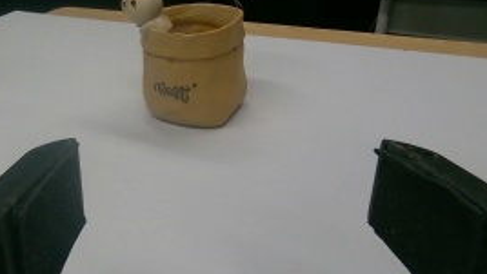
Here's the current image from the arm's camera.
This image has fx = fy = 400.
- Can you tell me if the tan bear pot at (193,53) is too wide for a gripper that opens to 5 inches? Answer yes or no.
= No
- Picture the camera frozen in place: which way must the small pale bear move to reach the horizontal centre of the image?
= right
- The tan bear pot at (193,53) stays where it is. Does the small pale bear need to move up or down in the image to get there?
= down
